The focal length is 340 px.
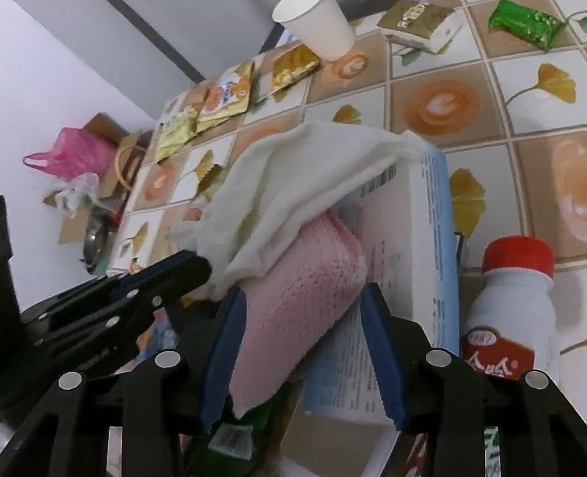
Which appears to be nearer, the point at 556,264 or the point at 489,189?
the point at 556,264

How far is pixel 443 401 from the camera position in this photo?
0.209 ft

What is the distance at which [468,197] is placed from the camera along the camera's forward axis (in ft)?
0.668

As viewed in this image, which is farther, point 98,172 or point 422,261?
point 98,172

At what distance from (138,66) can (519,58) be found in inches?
47.77

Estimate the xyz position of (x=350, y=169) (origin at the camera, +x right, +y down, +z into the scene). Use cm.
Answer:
(2.4, -2.9, 14.0)

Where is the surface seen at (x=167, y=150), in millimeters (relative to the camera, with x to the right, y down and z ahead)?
(-195, -132, 481)

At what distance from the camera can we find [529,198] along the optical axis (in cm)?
17.7

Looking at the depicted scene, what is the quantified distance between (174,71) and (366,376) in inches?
53.38

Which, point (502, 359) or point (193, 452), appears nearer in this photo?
point (502, 359)

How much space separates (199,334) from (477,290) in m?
0.159

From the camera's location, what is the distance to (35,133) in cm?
112.5

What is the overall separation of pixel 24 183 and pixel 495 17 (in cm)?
162.1

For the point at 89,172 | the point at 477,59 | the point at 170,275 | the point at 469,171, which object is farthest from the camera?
the point at 89,172

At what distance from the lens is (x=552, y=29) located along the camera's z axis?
18.7cm

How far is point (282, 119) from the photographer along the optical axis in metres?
0.360

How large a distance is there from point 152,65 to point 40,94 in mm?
484

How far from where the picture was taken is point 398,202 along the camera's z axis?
0.460ft

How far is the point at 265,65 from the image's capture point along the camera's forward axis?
441 millimetres

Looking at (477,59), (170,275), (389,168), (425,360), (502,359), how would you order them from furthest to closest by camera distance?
1. (477,59)
2. (170,275)
3. (389,168)
4. (502,359)
5. (425,360)

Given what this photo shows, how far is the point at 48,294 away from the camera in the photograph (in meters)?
1.164

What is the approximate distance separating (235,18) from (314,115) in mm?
886

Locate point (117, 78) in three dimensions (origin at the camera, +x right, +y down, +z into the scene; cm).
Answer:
(-61.6, -54.0, 95.4)
